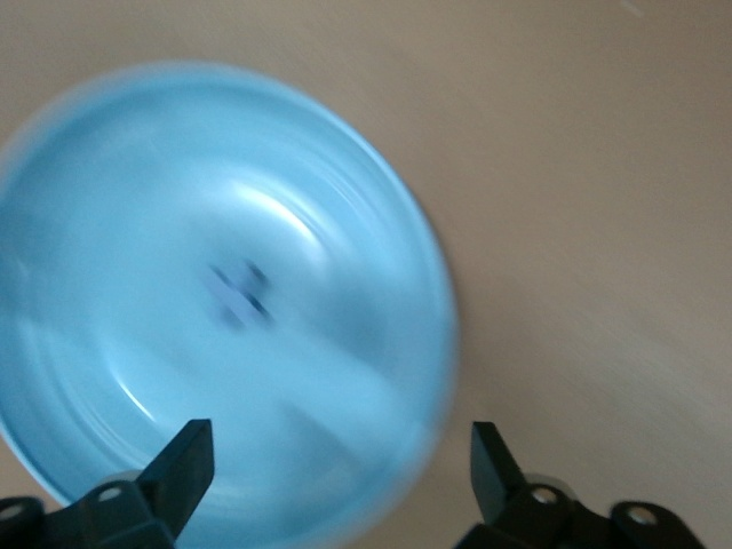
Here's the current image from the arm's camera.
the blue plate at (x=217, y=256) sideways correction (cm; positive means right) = -5.4
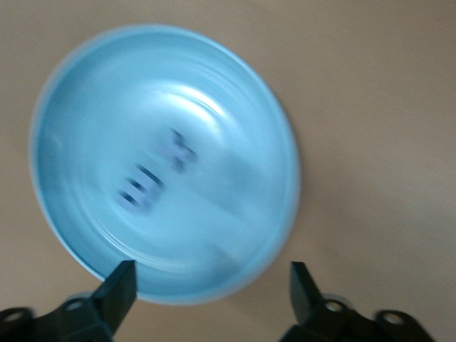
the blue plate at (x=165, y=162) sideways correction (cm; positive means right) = -4.0
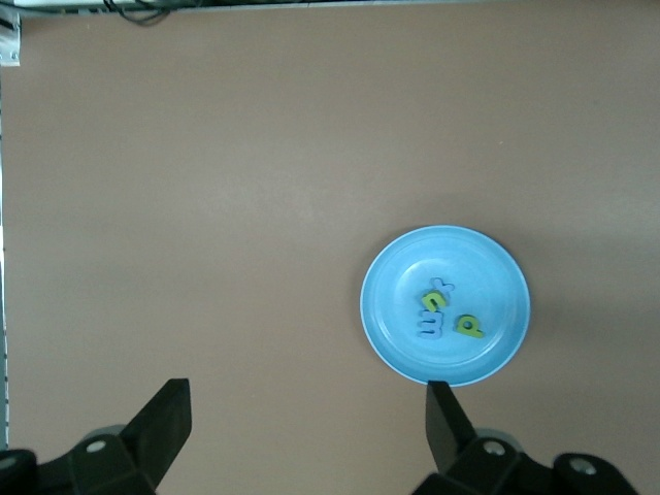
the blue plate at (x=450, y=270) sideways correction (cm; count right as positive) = 15.5
